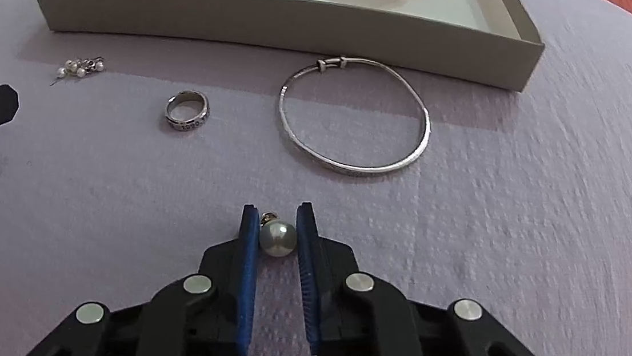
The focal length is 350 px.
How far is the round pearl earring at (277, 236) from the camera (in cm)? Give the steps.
True size ≈ 1.4 cm
Opposite edges: (277, 217), (277, 257)
Size in the image = 257 - 217 = 40 px
Depth = focal length * true size / size in the image = 350 * 1.4 / 40 = 12.2 cm
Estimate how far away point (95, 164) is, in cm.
14.7
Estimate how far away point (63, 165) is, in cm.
14.7
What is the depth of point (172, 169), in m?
0.146
